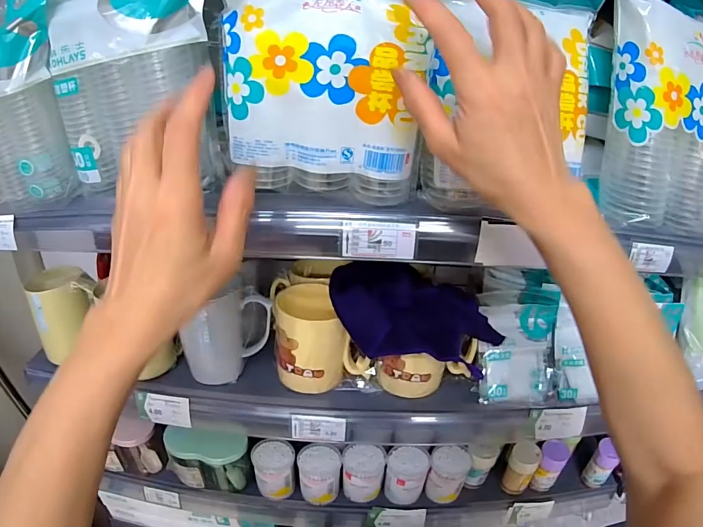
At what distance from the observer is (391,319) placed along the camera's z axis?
410 millimetres

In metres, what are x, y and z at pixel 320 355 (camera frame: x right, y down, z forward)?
(-0.032, 0.097, 0.443)

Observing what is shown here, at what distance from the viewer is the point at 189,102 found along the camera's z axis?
0.205 m

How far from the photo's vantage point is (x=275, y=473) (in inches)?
20.19

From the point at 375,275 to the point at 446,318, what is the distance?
3.25 inches

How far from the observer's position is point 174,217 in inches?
8.00

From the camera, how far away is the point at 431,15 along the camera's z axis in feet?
0.671

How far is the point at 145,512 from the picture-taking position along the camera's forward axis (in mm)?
590

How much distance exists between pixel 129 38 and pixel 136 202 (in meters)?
0.160

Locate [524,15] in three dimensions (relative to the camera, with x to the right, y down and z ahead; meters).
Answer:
(0.104, -0.146, 0.207)

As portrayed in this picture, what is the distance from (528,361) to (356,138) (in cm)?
31.7

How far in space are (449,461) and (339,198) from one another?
0.384m

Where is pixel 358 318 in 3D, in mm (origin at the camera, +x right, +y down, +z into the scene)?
(7, 54, 414)

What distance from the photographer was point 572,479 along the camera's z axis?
1.838ft

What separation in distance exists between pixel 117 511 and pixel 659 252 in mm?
890

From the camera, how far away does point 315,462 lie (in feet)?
1.691

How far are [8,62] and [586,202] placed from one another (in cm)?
45.5

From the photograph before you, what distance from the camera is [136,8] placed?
0.826ft
